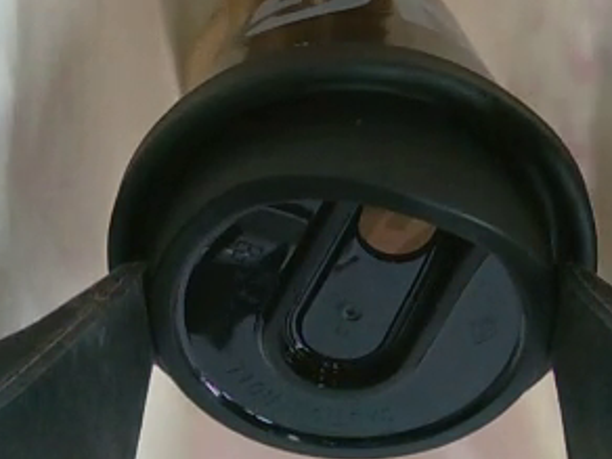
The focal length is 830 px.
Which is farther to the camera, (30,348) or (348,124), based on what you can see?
(348,124)

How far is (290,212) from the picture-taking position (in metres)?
0.13

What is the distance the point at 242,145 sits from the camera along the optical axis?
132mm

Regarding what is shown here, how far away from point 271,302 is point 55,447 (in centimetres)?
4.9

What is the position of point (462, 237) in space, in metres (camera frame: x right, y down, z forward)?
(0.025, 0.001, 0.130)

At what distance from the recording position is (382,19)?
0.15 meters

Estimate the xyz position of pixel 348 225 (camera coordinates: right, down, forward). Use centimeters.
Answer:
(0.7, -0.1, 13.1)

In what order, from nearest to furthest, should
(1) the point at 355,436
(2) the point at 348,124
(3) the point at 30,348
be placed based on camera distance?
(3) the point at 30,348 → (2) the point at 348,124 → (1) the point at 355,436

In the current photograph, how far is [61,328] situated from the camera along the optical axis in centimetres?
11.0

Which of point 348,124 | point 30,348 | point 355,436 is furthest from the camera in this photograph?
point 355,436

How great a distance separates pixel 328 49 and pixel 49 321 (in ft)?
0.20

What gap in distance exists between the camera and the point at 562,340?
0.13 meters

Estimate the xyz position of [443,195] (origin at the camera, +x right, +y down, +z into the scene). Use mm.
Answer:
(21, -5, 123)

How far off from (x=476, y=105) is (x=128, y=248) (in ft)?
0.21

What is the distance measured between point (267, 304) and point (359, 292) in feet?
0.05

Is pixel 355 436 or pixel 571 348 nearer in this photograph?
pixel 571 348

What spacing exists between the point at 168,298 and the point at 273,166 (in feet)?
0.10

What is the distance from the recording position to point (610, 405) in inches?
4.29

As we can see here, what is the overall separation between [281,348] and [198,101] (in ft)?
0.15

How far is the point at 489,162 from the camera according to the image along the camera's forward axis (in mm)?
133

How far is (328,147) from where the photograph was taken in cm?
12.6

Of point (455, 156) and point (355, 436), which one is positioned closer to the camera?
point (455, 156)

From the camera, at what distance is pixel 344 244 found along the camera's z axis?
0.439 ft
